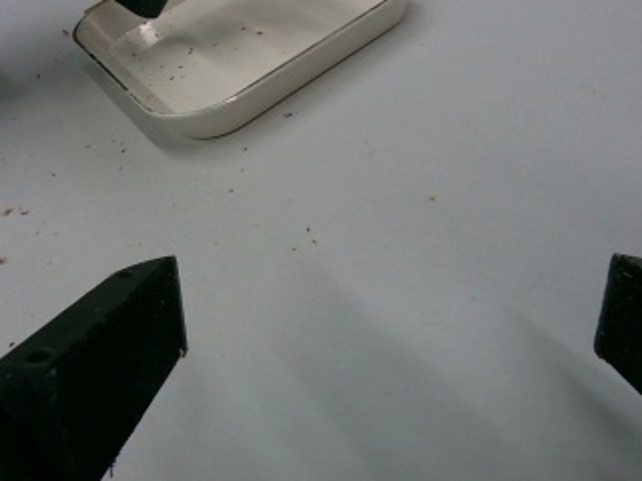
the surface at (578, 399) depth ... 0.103 meters
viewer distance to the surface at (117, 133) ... 0.214 meters
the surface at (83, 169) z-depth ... 0.202 meters
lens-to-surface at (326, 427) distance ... 0.113 meters
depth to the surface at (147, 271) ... 0.084 meters
